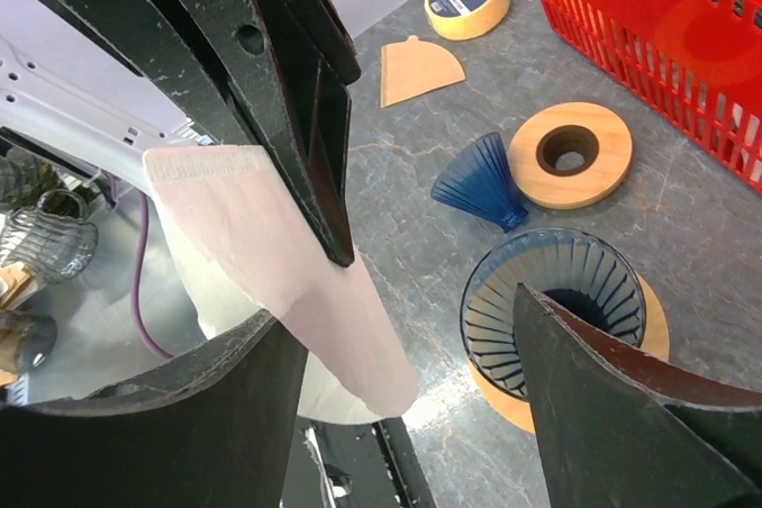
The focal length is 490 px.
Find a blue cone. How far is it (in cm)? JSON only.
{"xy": [474, 188], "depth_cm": 46.6}
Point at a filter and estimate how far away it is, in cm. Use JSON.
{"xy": [558, 260], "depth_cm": 28.5}
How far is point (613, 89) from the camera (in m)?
0.522
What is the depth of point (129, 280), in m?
0.695
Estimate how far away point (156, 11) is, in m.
0.135
